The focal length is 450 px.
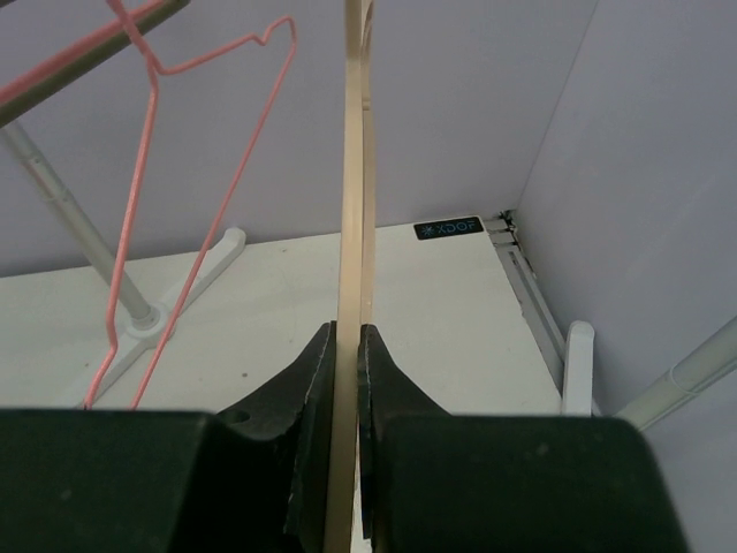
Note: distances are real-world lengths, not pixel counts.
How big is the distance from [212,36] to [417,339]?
43.1 cm

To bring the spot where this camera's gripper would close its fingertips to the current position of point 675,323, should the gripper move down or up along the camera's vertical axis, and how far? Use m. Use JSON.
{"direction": "down", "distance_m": 0.025}

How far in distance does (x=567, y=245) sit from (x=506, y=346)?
0.549 ft

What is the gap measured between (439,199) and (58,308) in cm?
58.3

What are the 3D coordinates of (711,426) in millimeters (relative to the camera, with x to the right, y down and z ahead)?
(335, 140, 436)

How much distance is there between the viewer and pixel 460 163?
0.663 meters

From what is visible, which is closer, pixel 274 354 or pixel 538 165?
pixel 274 354

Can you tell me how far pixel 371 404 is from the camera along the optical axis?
0.271 feet

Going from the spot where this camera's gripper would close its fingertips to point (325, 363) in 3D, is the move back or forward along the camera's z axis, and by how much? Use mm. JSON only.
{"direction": "back", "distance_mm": 45}

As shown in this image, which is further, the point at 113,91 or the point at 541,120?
the point at 541,120

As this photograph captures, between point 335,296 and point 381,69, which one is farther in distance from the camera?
point 335,296

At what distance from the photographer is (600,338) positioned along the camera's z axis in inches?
22.97

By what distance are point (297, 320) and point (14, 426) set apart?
600mm

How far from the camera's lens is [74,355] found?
0.591 meters

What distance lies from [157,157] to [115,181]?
0.070 metres

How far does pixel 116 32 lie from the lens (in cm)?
35.3

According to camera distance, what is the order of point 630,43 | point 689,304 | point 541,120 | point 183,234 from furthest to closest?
point 183,234
point 541,120
point 630,43
point 689,304

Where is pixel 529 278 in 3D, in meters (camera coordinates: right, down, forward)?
(0.249, -0.008, 0.699)

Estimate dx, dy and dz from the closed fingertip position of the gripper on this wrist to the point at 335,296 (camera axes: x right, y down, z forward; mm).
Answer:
(-42, 3, 504)

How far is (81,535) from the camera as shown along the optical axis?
0.096 feet

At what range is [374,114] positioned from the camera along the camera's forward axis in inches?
22.58

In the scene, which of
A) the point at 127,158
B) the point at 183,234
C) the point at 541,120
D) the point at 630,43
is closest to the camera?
the point at 630,43

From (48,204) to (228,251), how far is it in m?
0.276

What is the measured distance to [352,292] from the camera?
0.446 ft

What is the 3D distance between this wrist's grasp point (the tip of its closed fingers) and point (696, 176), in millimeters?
426

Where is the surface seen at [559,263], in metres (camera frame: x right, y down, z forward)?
(0.278, -0.029, 0.656)

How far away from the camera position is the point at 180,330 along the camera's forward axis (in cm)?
61.6
